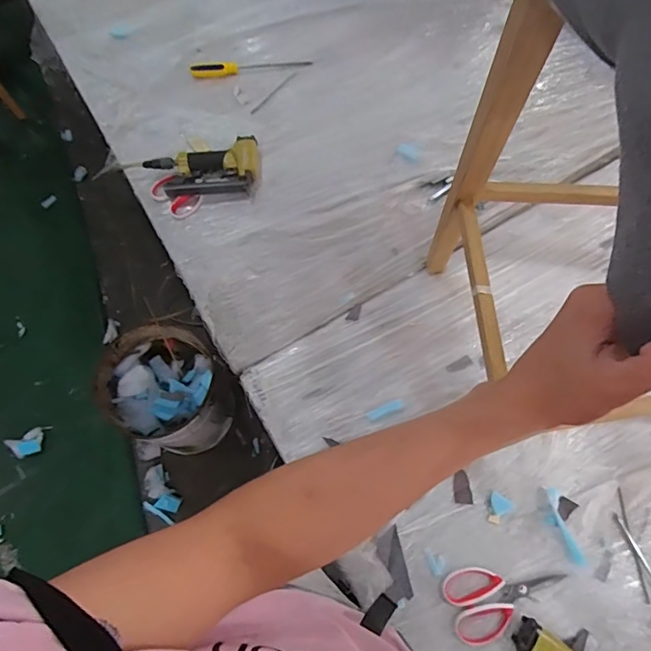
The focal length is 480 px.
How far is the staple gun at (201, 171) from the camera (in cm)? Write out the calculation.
Opposite edges: (143, 167), (255, 138)
Real span ≈ 25.2 cm
Span in the image = √((255 - 143)² + (167 - 138)²) = 116 px
Depth = focal length × real span / span in the image = 480 × 25.2 / 116 = 104.3 cm
